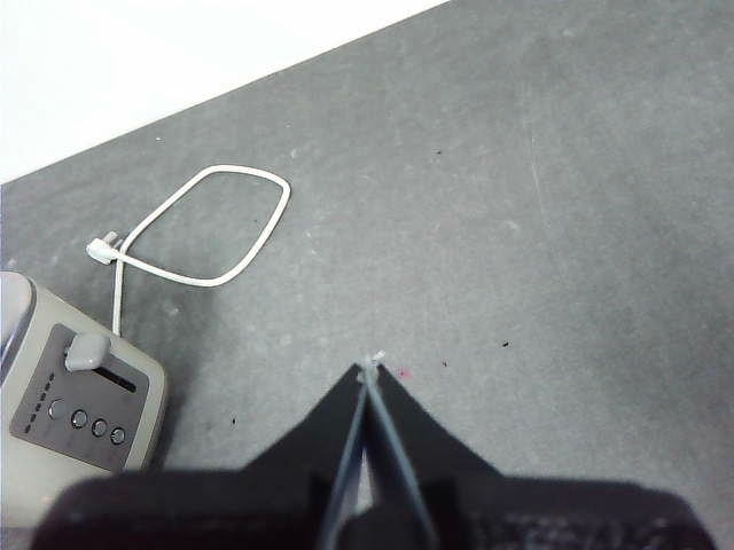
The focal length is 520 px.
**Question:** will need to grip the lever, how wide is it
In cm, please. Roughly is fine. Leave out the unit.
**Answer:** 3

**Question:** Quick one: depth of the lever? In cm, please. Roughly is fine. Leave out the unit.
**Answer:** 37

